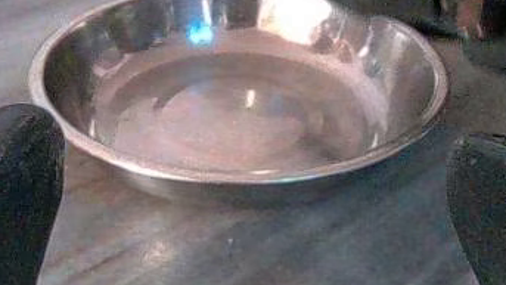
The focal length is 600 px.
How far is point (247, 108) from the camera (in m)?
0.244
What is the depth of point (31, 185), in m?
0.086
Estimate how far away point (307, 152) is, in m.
0.222
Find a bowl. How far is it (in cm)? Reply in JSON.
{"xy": [257, 93], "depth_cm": 25.2}
